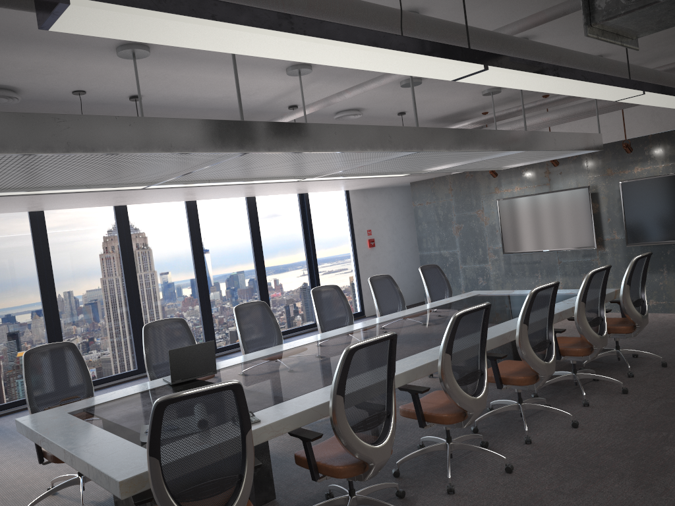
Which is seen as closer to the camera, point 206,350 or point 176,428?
point 176,428

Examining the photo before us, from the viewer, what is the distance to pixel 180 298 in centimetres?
918

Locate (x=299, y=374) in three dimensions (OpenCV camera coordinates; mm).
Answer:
(-279, 896, 4309)

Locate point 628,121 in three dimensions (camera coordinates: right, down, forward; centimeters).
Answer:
(417, -188, 838)

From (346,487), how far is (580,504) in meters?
1.50

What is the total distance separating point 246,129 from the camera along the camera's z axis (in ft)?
11.5

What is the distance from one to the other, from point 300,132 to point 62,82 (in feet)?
8.48

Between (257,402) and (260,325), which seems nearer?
(257,402)

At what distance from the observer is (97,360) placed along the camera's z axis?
27.2 feet

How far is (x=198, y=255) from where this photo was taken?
941 cm

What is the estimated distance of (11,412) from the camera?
7.44m

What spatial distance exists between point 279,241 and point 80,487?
662 centimetres

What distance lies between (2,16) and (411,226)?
991 cm

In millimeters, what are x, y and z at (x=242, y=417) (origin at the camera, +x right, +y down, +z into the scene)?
(-438, 757, 2689)

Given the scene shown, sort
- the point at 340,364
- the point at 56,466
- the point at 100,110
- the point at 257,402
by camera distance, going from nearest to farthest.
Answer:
the point at 340,364 < the point at 257,402 < the point at 56,466 < the point at 100,110

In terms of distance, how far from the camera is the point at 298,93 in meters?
6.57

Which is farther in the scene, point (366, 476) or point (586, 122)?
point (586, 122)

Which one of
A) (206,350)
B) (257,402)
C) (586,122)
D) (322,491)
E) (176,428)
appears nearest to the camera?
(176,428)

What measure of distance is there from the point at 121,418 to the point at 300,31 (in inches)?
109

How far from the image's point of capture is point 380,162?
517cm

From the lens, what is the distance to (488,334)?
4.83 metres

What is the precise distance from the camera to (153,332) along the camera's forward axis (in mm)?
5252

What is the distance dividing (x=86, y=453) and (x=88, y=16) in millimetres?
2358
